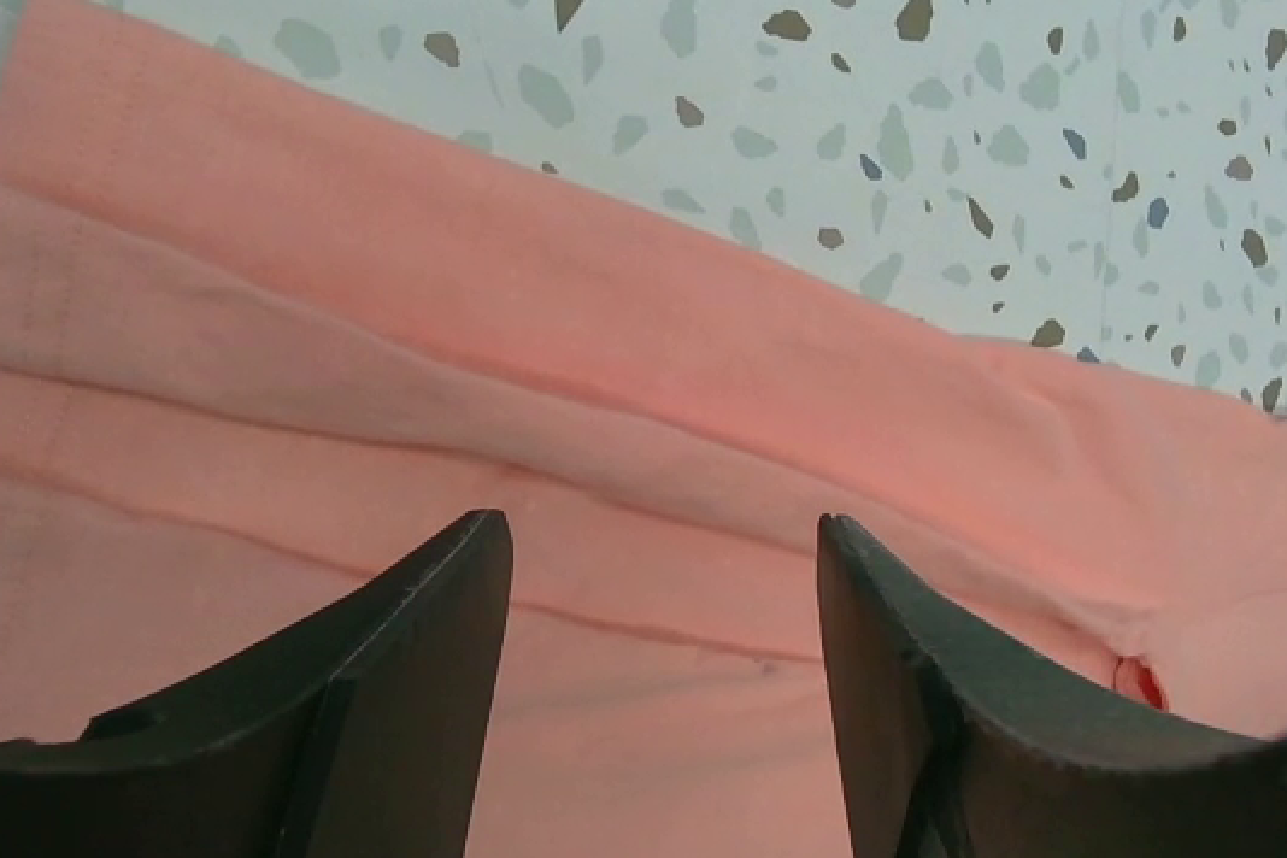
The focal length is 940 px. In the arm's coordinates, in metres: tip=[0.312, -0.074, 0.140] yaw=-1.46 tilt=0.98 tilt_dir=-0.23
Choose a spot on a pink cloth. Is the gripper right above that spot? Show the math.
Pink cloth: at (254, 328)
Going straight down, the gripper lands at: (469, 482)
Error right in the picture ≈ -0.056 m
Error up in the picture ≈ 0.039 m
Picture right, in the arm's axes = (cos(yaw), sin(yaw)) = (cos(-1.46), sin(-1.46)) = (0.111, -0.994)
Picture up, in the arm's axes = (-sin(yaw), cos(yaw)) = (0.994, 0.111)
Move = error right × picture right + error up × picture up = -0.056 × (0.111, -0.994) + 0.039 × (0.994, 0.111) = (0.033, 0.060) m
Goal = tip + move = (0.312, -0.074) + (0.033, 0.060) = (0.345, -0.014) m
Length of the move = √(0.033² + 0.060²) = 0.068 m
Lined up (within 0.02 m)? 0.068 ≥ 0.02, so no
